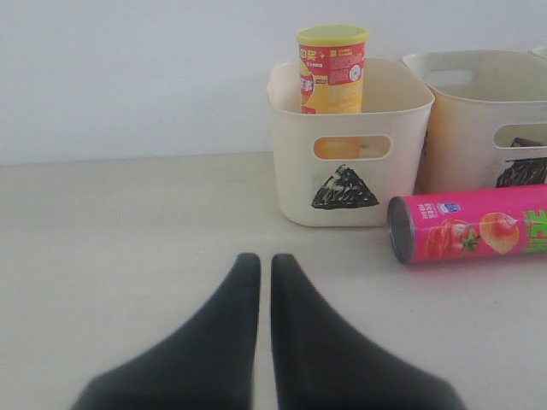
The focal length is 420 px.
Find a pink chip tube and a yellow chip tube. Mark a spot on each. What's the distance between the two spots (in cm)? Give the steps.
Pink chip tube: at (470, 225), depth ~ 39.2 cm
Yellow chip tube: at (332, 68), depth ~ 40.3 cm
Gap in the image plane ~ 19.5 cm
Depth gap = 40.3 - 39.2 = 1.1 cm
Distance = sqrt(gap in the image plane**2 + depth gap**2) = sqrt(19.5**2 + 1.1**2) = 19.5 cm
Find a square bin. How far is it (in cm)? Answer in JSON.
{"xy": [457, 137], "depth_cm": 45.5}
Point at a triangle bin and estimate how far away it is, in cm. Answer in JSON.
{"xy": [291, 184], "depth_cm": 46.9}
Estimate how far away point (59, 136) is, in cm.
66.8
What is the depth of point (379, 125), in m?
0.411
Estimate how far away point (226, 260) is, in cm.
44.8
